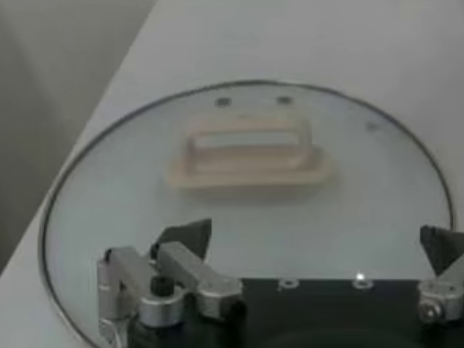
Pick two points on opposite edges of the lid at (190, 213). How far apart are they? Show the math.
Actual size ≈ 28.4 cm
Endpoints: (39, 252), (426, 153)
Apparent size = sqrt((426 - 39)^2 + (252 - 153)^2) = 399 px
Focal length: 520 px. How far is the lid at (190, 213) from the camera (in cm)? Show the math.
Distance from the camera = focal length * actual size / apparent size = 520 * 28.4 / 399 = 37.0 cm
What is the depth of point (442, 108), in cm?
45.8
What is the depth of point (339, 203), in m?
0.363
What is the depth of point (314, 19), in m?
0.591
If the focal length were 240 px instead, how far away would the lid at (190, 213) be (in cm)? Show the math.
Distance from the camera = focal length * actual size / apparent size = 240 * 28.4 / 399 = 17.1 cm
